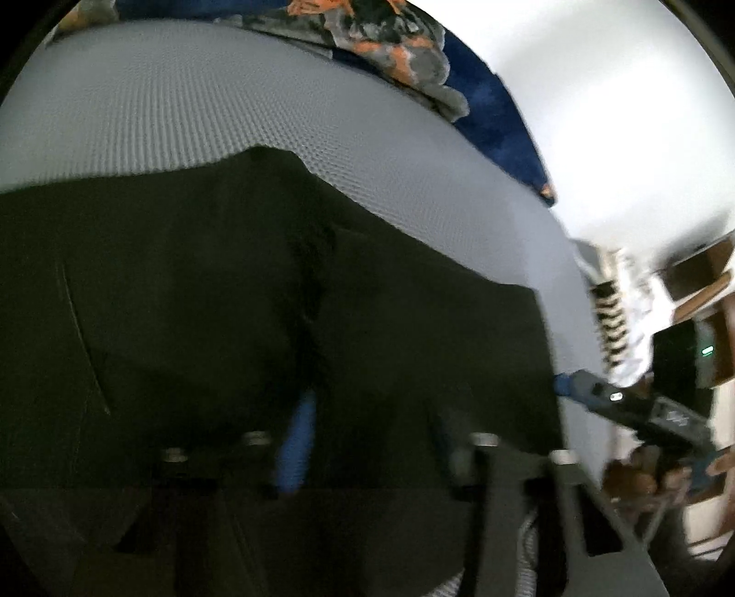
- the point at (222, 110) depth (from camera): 148 mm
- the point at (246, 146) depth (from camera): 152 mm
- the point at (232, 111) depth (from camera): 152 mm
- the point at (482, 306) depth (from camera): 204 mm
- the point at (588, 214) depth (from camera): 634 mm
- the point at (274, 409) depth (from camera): 106 mm
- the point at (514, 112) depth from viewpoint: 340 mm
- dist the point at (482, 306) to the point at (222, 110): 247 mm
